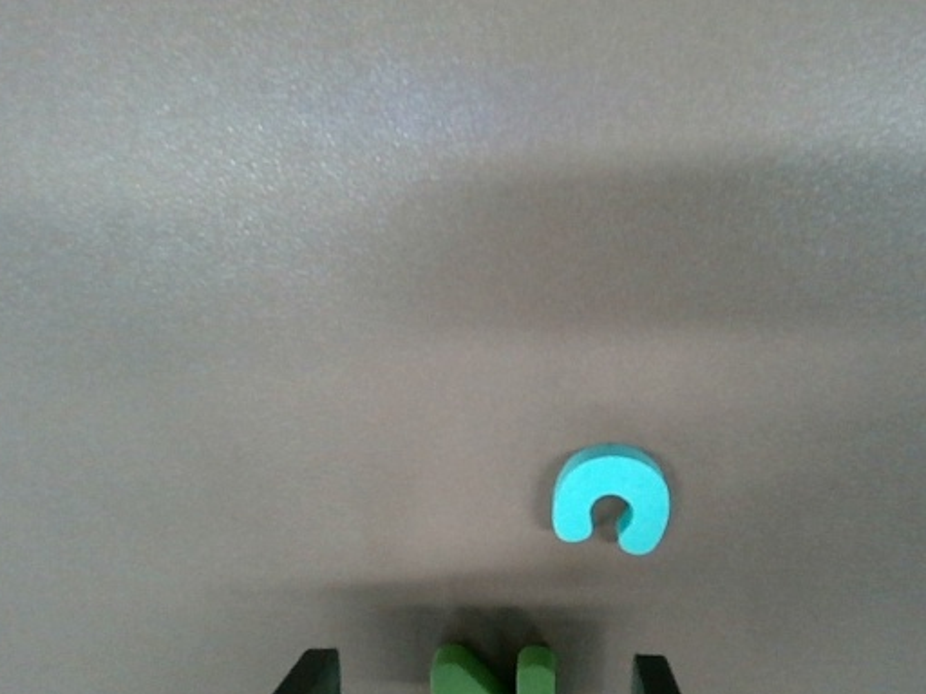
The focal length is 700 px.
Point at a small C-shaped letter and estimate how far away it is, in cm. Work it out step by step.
Pixel: (604, 470)
Endpoints: (555, 485), (670, 508)
Span in the image = √((670 − 555)² + (508 − 485)²) = 117 px
Real span ≈ 2.5 cm
Distance from the camera = focal length × real span ÷ span in the image = 700 × 2.5 ÷ 117 = 15.0 cm
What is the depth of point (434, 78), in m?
0.131
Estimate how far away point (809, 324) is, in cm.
14.4
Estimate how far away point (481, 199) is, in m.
0.137
